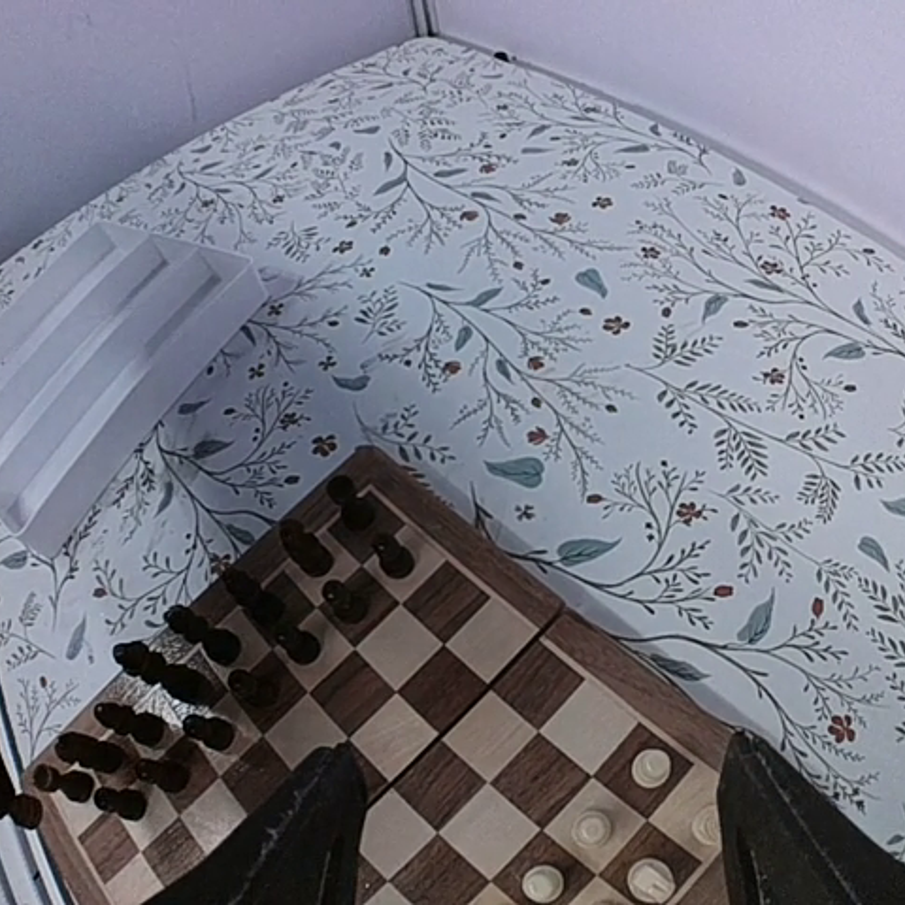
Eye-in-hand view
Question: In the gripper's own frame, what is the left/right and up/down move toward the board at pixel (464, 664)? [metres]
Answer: 0.029 left, 0.114 down

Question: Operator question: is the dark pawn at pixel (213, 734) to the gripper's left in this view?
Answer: yep

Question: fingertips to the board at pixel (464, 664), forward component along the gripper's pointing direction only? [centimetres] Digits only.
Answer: 14.3

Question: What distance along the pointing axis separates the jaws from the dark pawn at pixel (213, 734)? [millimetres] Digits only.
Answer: 107

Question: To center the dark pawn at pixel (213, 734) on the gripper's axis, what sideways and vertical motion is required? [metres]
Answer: 0.143 left, 0.135 down

